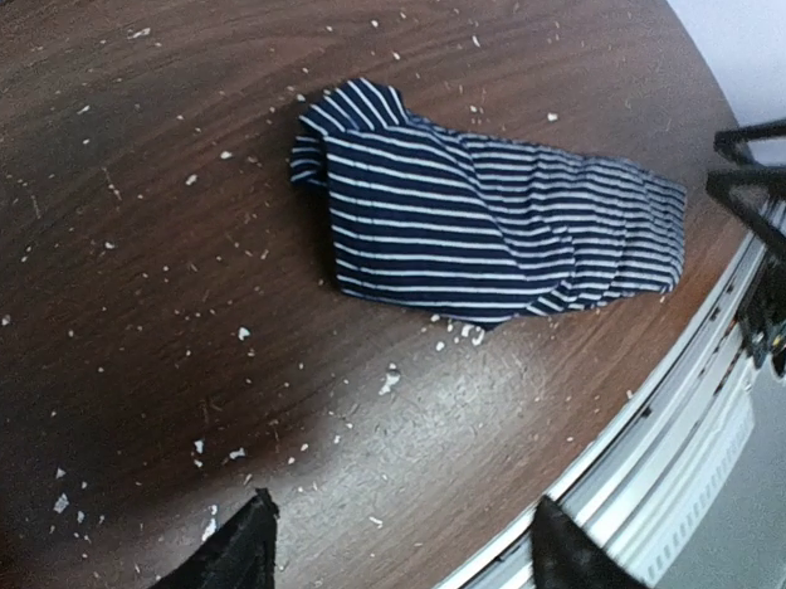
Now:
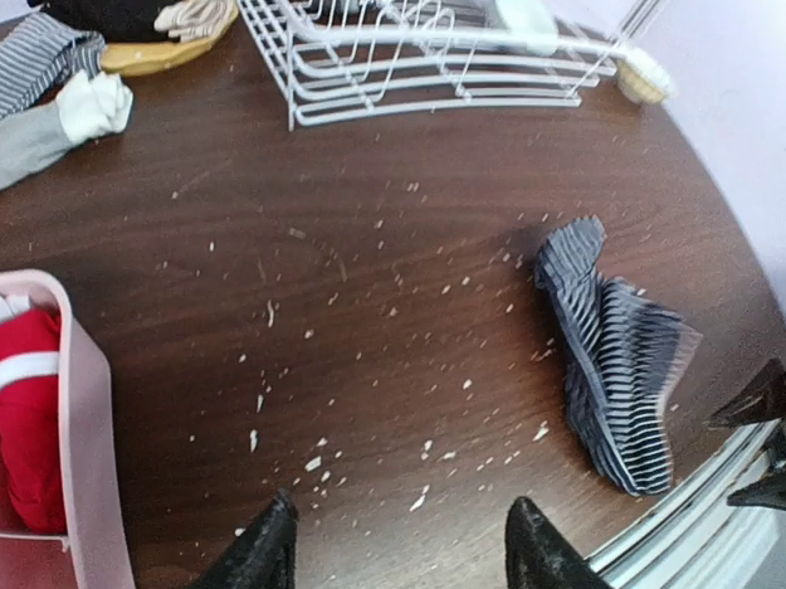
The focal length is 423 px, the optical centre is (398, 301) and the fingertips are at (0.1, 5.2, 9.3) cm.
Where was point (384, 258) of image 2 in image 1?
[91, 161]
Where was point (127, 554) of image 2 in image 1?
out of view
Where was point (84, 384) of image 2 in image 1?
out of view
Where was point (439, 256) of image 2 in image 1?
[175, 129]
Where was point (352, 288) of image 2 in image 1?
[50, 227]
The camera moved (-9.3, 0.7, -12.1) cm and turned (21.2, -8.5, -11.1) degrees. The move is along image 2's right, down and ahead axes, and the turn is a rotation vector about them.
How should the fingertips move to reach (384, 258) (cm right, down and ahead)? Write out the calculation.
In image 1: (91, 161)
Lens distortion: too large to triangulate
Estimated depth: about 30.1 cm
Right of the camera = (x - centre x) * depth / focal length = (384 - 398) * 30.1 / 423 = -1.0 cm
Down from the camera = (y - centre y) * depth / focal length = (258 - 301) * 30.1 / 423 = -3.1 cm
From the fingertips = (right, down, depth) - fingertips = (-1.0, -3.1, 30.1) - (0.1, 5.2, 9.3) = (-1.1, -8.3, 20.8) cm
Between the fingers? no
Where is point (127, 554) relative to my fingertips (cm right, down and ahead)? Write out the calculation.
In image 1: out of view, so can't triangulate
Estimated depth: about 17.1 cm
Right of the camera: about -14.9 cm
Down from the camera: about 13.9 cm
From the fingertips = (right, down, depth) - fingertips = (-14.9, 13.9, 17.1) - (0.1, 5.2, 9.3) = (-15.0, 8.7, 7.8) cm
Between the fingers? no
